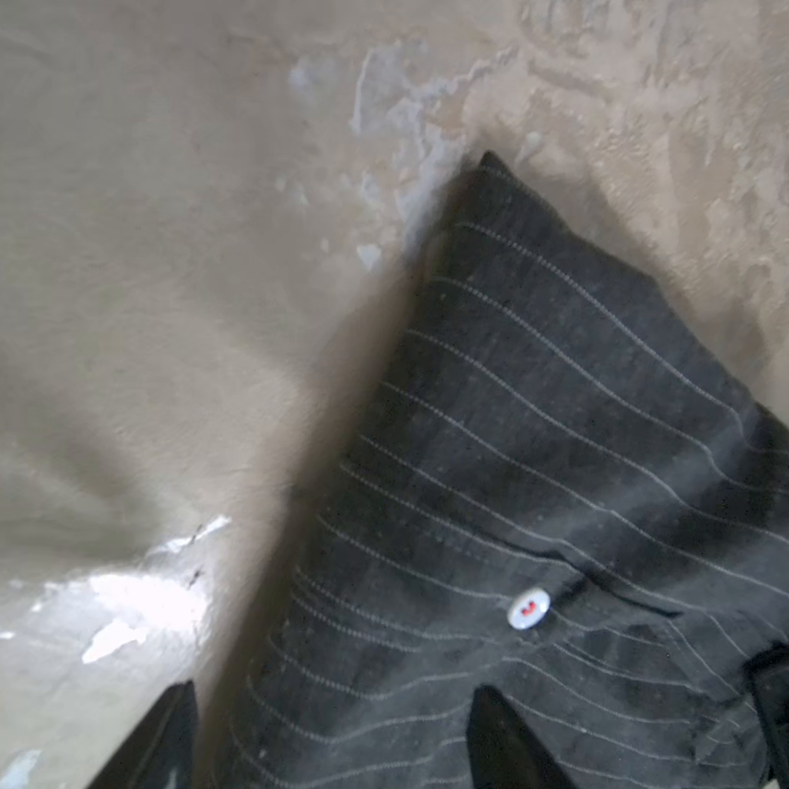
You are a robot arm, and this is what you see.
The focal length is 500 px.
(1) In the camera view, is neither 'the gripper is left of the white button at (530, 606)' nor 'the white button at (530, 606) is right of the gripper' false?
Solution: yes
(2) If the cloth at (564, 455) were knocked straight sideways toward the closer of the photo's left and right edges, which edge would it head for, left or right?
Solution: right
